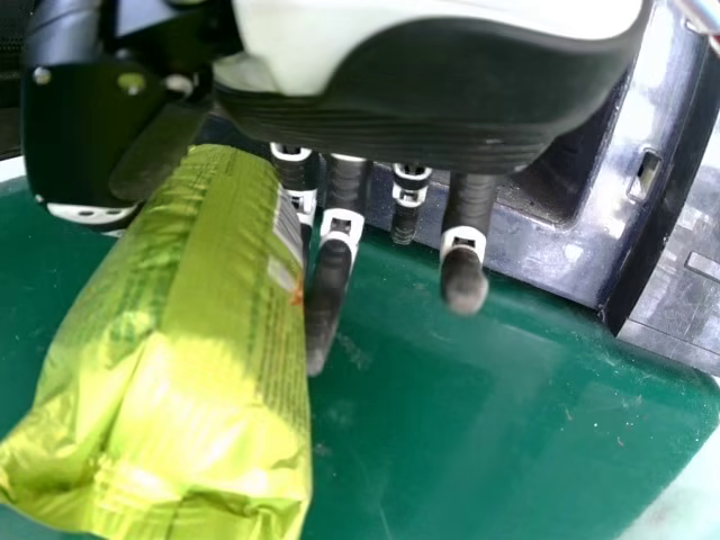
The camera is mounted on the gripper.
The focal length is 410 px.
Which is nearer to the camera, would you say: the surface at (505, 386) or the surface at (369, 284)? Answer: the surface at (505, 386)
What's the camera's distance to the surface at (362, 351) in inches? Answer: 5.7 in
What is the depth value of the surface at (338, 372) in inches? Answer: 5.1 in
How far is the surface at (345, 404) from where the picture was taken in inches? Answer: 4.7 in
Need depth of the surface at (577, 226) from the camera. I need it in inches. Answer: 7.9 in
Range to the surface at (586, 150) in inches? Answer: 7.9 in
